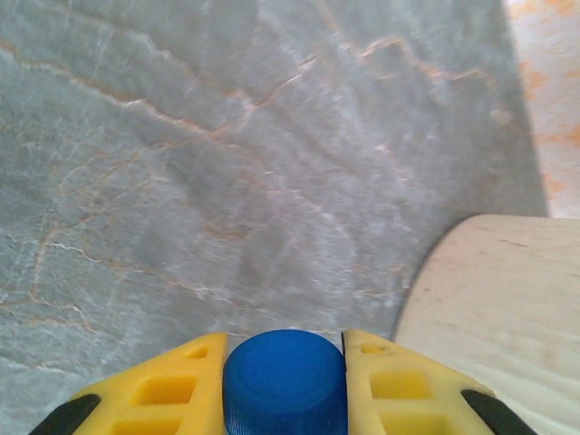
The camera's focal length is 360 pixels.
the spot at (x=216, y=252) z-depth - 15 cm
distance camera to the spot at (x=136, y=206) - 13 cm
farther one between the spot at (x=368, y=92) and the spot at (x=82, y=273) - The spot at (x=368, y=92)
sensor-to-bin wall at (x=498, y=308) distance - 20 cm
